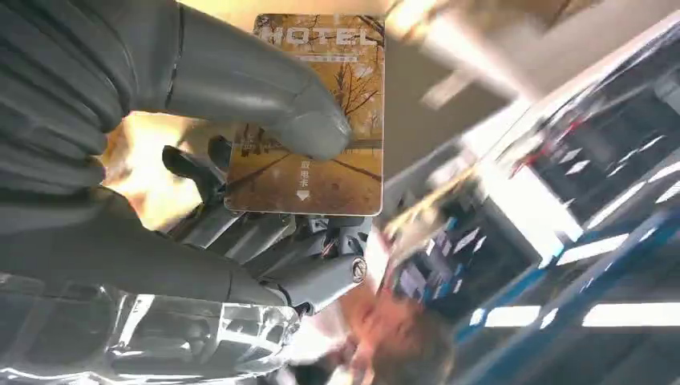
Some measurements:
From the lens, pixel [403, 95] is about 44.6 centimetres away.
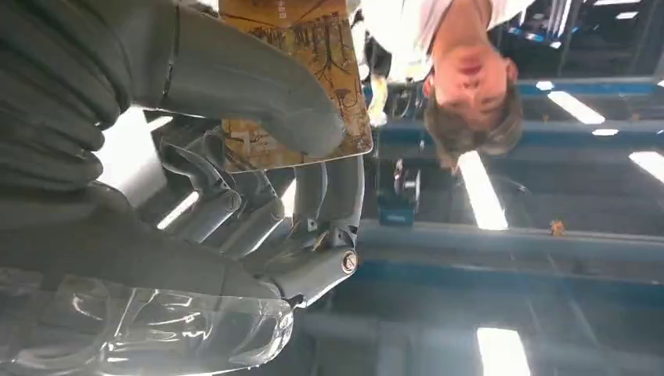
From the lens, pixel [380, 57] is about 198.2 centimetres away.
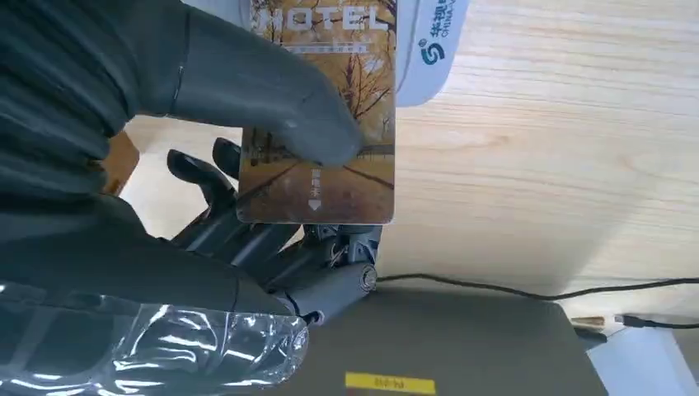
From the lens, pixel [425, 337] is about 35.9 centimetres away.
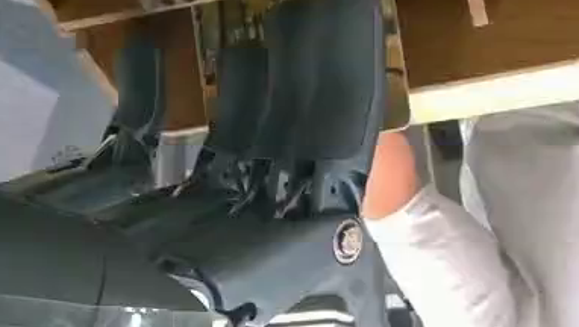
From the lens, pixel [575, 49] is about 15.0 centimetres away.
